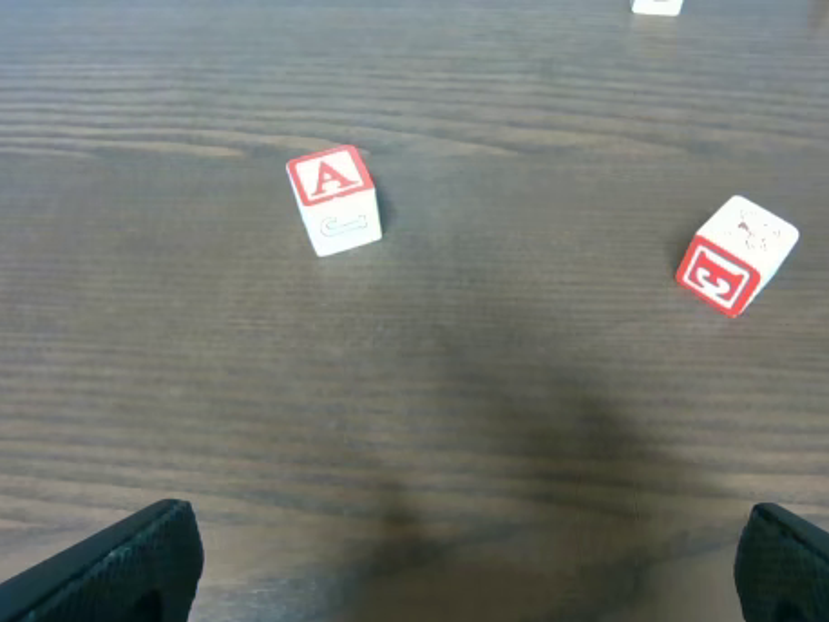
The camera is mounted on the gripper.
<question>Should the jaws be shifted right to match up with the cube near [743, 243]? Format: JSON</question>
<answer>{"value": true}</answer>
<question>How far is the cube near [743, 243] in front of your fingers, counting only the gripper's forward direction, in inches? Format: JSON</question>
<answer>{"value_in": 5.6}</answer>
